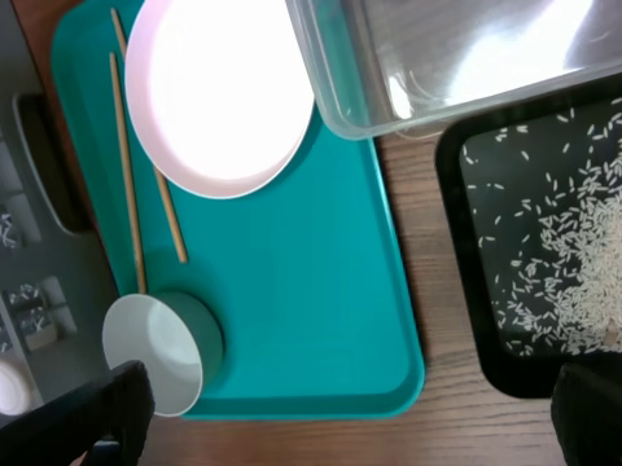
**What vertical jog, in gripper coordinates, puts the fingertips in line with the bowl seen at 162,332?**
The gripper should go 20.5 centimeters down.

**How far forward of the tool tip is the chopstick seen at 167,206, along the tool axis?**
Around 30.0 centimeters to go.

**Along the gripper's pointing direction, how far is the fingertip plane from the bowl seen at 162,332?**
27.9 centimeters forward.

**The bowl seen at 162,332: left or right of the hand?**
Left, I think.

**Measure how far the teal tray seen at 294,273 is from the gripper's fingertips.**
Roughly 27.5 centimeters.

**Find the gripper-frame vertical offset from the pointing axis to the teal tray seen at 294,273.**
It's 11.4 centimeters down.

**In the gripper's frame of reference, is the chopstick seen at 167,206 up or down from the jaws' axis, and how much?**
The gripper should go 7.3 centimeters down.

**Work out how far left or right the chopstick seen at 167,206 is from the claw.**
Something like 17.6 centimeters left.

